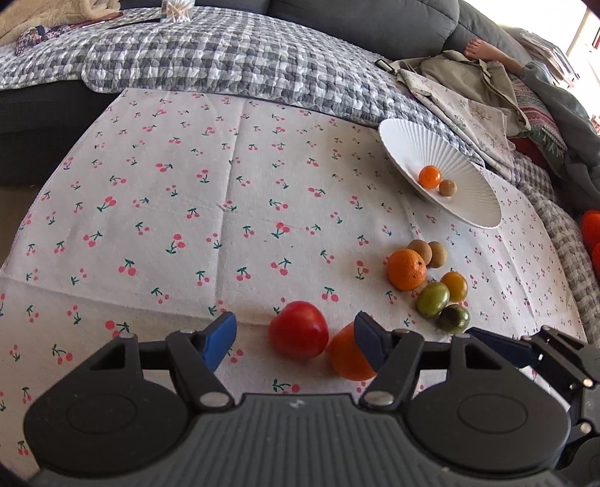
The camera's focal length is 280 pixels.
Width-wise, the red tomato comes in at 1.5 in.
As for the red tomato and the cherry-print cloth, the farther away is the cherry-print cloth.
